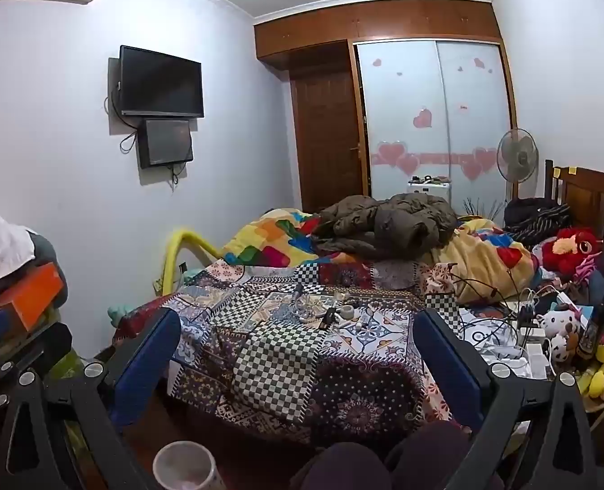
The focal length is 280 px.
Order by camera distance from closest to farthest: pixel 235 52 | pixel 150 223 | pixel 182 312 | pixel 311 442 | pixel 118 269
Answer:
pixel 311 442 → pixel 182 312 → pixel 118 269 → pixel 150 223 → pixel 235 52

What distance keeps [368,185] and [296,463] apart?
236.5 centimetres

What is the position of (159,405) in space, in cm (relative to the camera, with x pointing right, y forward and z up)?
(-60.9, 93.7, -70.7)

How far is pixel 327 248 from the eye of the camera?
1.109m

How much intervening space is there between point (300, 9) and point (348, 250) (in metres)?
2.677

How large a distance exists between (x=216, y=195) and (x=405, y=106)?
73.64 inches

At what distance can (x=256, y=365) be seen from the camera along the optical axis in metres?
0.637

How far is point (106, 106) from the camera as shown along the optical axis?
107.8cm

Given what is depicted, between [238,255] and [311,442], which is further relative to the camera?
[238,255]

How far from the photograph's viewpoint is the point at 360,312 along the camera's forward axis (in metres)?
0.755

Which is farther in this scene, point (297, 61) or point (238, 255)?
point (297, 61)

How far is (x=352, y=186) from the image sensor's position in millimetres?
3252

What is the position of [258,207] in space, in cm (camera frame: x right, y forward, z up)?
(-43.3, 273.5, 37.4)

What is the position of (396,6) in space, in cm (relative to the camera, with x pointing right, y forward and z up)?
(94.8, 181.5, 229.4)

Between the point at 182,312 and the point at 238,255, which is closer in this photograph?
the point at 182,312

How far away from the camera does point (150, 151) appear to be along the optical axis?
134.7 centimetres

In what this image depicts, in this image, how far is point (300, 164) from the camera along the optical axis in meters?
3.385

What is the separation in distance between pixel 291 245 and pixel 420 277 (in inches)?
23.56

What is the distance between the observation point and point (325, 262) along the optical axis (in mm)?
1037

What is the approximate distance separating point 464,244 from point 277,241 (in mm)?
810

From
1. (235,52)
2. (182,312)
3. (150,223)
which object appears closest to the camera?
(182,312)

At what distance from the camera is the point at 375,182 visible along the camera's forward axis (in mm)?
2532

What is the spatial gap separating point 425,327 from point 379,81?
269.4 cm
